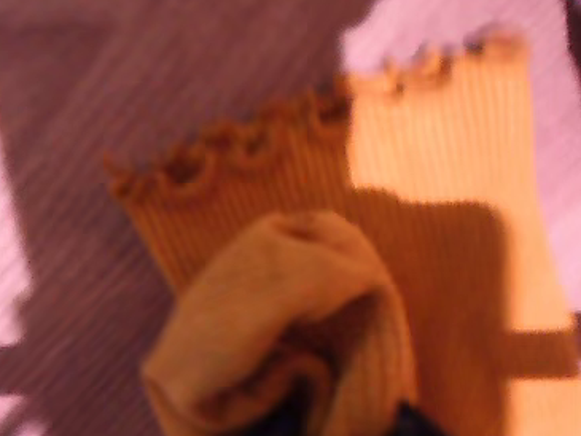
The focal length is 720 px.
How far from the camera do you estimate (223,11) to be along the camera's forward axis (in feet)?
0.517

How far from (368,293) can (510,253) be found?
4.0 cm

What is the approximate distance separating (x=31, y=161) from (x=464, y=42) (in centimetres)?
9.6

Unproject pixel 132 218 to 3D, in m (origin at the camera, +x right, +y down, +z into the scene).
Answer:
(-0.033, 0.000, 0.151)

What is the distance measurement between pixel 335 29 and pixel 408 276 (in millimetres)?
55

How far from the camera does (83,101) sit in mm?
157

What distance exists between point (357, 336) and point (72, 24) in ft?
0.296

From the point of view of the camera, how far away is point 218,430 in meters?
0.120

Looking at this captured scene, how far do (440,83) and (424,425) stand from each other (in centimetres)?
7.2

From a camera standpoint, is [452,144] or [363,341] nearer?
[363,341]

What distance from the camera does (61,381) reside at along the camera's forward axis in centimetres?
15.5

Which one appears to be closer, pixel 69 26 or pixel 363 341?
pixel 363 341

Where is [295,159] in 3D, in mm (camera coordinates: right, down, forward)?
(1, -12, 149)

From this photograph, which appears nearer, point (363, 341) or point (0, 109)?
point (363, 341)

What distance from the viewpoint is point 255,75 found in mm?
157

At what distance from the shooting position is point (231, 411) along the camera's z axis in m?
0.120

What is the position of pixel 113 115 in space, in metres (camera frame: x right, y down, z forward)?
(-0.037, -0.022, 0.157)

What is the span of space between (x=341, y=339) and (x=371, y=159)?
4.2 cm

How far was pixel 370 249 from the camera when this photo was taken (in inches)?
5.27

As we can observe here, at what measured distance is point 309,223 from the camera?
0.433 ft

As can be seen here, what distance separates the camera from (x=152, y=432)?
0.508 ft
